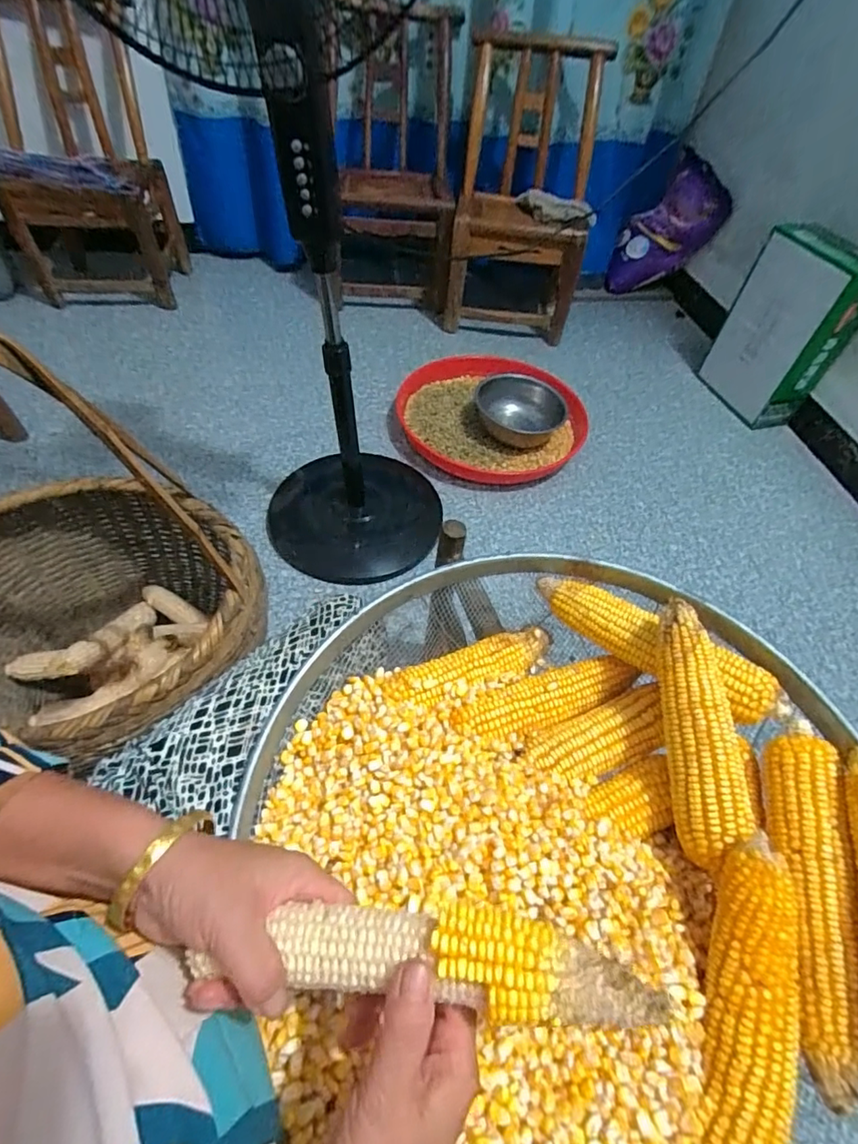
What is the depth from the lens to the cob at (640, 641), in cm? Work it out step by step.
Opposite edges: (536, 582), (778, 710)
True size parallel to the image plane ≈ 26.2 cm
Size in the image = √((778 − 536)² + (710 − 582)²) = 274 px
Focal length ≈ 520 px
Depth = focal length × true size / size in the image = 520 × 26.2 / 274 = 49.7 cm
